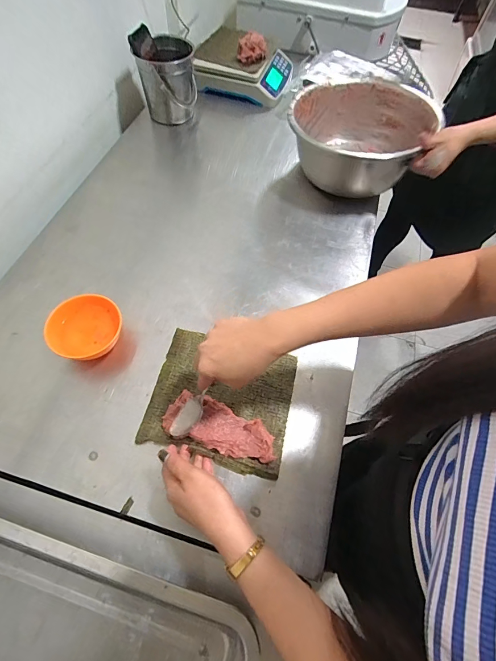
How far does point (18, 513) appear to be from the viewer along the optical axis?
40.7cm

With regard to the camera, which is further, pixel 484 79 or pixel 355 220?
pixel 484 79

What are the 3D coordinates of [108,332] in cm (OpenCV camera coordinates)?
(-21.8, 0.3, 52.0)

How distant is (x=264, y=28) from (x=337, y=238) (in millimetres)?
985

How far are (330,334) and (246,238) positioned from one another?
0.37 m

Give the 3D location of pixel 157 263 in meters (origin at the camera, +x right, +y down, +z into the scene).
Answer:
(-0.162, -0.121, 0.601)

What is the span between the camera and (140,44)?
27.18 inches

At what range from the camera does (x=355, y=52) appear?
1.13m

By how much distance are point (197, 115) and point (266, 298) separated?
593mm

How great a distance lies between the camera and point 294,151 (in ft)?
2.54

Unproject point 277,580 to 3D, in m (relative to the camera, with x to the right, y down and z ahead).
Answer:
(0.026, 0.218, 0.292)

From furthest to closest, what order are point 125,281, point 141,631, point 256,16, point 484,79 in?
point 256,16 → point 484,79 → point 125,281 → point 141,631

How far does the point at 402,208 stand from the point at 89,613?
139.2 cm

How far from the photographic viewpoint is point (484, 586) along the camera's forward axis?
0.15m

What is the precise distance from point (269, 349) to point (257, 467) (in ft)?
0.60

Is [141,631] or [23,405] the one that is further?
[23,405]

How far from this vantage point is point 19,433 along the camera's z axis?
1.466 feet

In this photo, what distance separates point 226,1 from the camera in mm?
1135

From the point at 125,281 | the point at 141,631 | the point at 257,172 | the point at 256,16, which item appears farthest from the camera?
the point at 256,16

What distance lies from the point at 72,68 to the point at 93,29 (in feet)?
0.31

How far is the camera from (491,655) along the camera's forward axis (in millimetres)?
136

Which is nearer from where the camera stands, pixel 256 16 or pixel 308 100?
pixel 308 100

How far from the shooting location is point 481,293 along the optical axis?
0.31m
